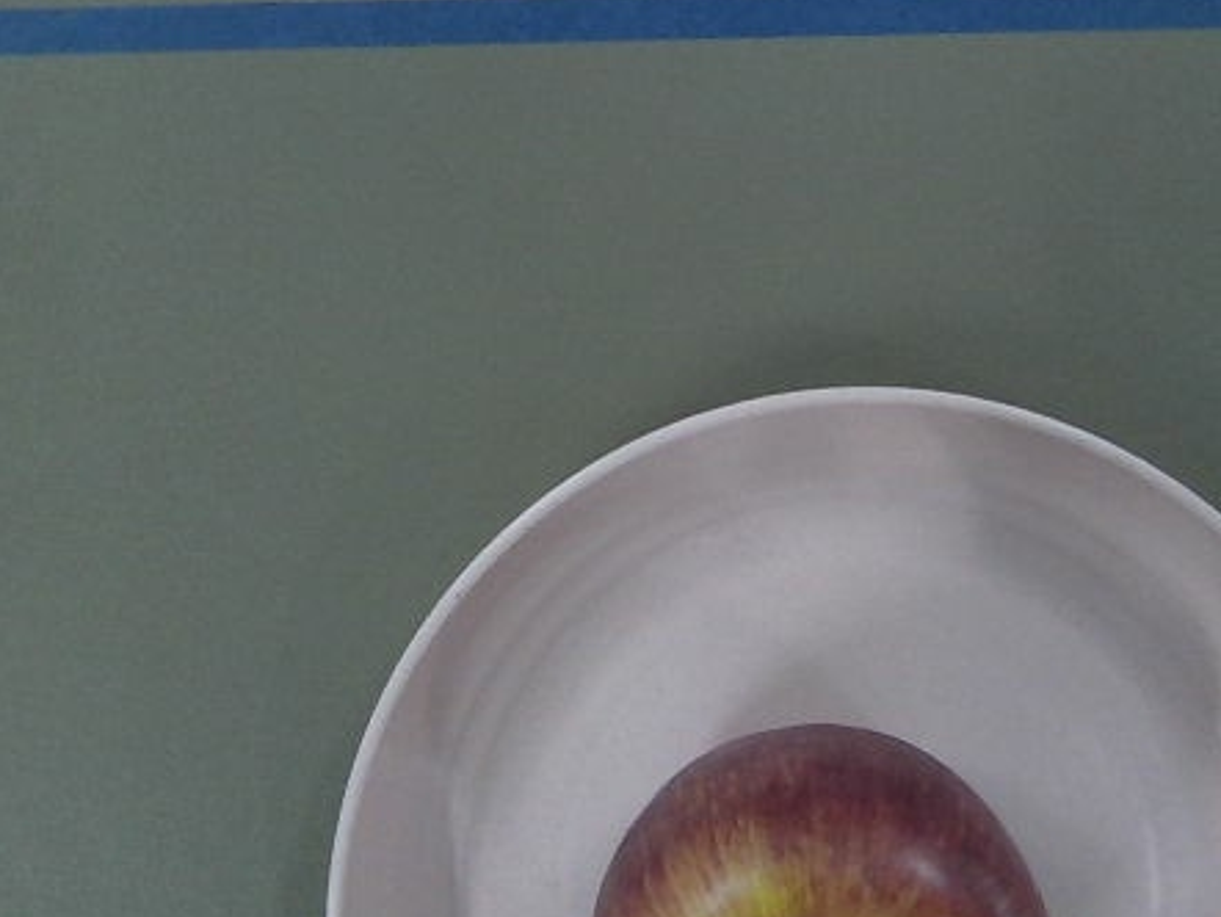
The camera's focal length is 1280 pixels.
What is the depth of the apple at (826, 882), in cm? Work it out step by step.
True span ≈ 6.8 cm
Edge pixels: (603, 882), (1034, 882)
Span in the image = 1034 − 603 = 431 px
Distance from the camera = focal length × true span / span in the image = 1280 × 6.8 / 431 = 20.2 cm
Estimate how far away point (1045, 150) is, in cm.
26.8
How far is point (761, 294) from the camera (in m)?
0.269
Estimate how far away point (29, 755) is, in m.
0.269
